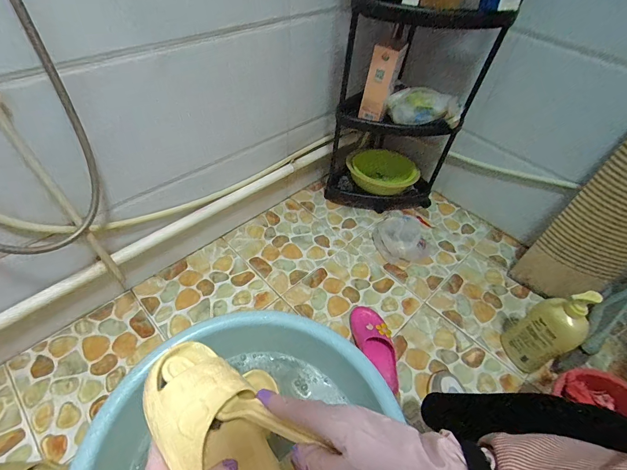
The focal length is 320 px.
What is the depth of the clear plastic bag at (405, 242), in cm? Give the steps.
Edge pixels: (372, 237), (431, 237)
Actual span ≈ 19.9 cm
Span in pixels = 431 − 372 = 59 px
Depth = focal length × actual span / span in pixels = 320 × 19.9 / 59 = 107.9 cm
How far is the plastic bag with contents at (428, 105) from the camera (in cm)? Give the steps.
Edge pixels: (385, 104), (461, 109)
Actual span ≈ 21.1 cm
Span in pixels = √((461 − 385)² + (109 − 104)²) = 76 px
Depth = focal length × actual span / span in pixels = 320 × 21.1 / 76 = 88.8 cm
